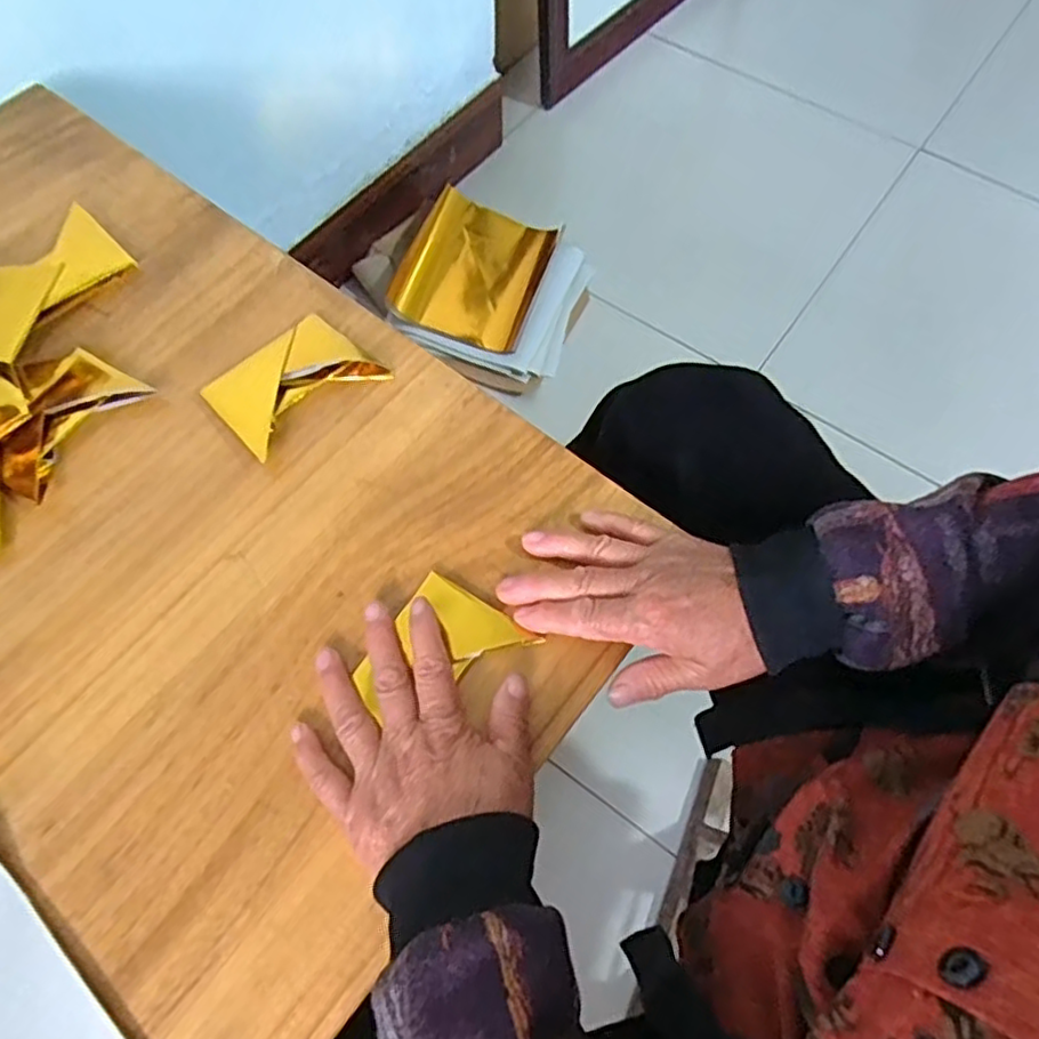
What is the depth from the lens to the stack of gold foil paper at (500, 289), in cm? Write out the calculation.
Edge pixels: (394, 271), (564, 339)
Real size parallel to the image plane ≈ 27.7 cm
Size in pixels = √((564 - 394)² + (339 - 271)²) = 183 px
Focal length ≈ 720 px
Depth = focal length · real size / size in pixels = 720 · 27.7 / 183 = 109.0 cm
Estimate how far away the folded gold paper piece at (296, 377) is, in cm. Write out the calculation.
Edge pixels: (229, 429), (353, 343)
Real size parallel to the image plane ≈ 9.9 cm
Size in pixels = √((353 - 229)² + (429 - 343)²) = 151 px
Depth = focal length · real size / size in pixels = 720 · 9.9 / 151 = 47.2 cm
